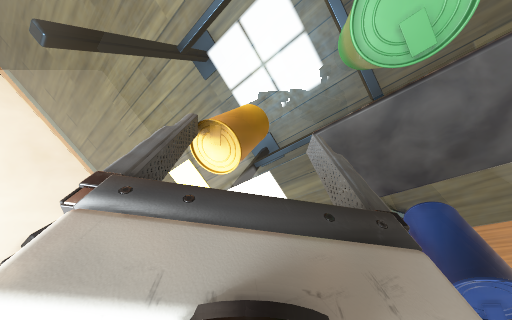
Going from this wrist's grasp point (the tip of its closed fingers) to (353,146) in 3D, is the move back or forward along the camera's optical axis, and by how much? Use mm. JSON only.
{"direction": "forward", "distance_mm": 51}

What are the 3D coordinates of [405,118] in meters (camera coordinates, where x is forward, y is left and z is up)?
(0.224, -0.186, 0.052)

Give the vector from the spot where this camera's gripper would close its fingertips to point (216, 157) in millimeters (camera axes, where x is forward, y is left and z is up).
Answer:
(10, 46, -26)

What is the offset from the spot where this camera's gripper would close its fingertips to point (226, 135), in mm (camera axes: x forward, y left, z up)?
(-7, 32, -2)

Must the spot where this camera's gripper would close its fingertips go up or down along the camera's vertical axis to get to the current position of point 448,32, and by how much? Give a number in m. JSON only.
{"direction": "up", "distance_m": 0.052}

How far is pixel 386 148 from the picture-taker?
244 millimetres

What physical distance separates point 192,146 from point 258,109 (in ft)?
0.400

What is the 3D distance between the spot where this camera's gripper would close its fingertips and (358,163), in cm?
16.7

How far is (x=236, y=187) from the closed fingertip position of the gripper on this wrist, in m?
0.195

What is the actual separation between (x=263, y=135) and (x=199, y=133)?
107 millimetres

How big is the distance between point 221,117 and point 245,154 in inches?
2.03

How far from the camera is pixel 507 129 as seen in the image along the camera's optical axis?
198 mm

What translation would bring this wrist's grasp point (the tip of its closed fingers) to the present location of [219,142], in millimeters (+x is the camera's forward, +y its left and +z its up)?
(-3, 40, -10)

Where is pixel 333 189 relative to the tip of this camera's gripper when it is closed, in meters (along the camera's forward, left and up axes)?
(-0.063, -0.063, -0.053)

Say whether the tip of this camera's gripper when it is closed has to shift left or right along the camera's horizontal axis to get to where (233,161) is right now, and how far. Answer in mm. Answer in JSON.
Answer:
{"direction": "left", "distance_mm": 25}

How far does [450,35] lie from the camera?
115 mm

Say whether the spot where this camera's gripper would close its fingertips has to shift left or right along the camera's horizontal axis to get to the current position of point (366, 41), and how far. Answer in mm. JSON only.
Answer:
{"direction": "right", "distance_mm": 80}

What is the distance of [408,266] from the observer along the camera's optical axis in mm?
61

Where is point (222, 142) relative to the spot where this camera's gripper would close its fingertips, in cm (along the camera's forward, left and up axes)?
(-0.1, 3.7, -0.9)

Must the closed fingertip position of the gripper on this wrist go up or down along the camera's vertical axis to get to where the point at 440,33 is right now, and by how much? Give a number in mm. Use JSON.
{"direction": "up", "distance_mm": 52}
